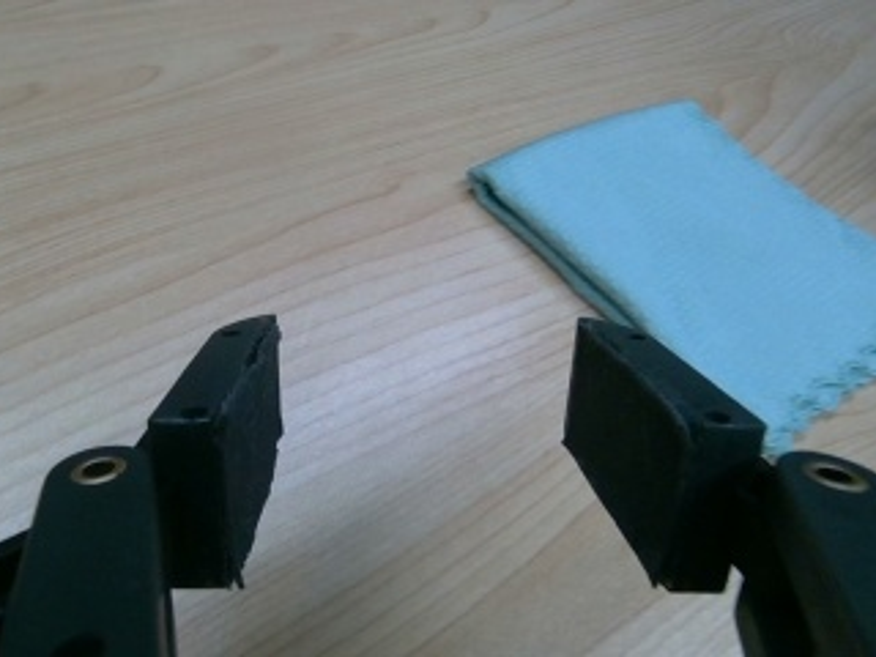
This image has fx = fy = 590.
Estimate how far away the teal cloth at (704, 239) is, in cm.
19.5
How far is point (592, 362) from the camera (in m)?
0.092
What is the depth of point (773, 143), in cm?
26.0
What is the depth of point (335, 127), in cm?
21.9
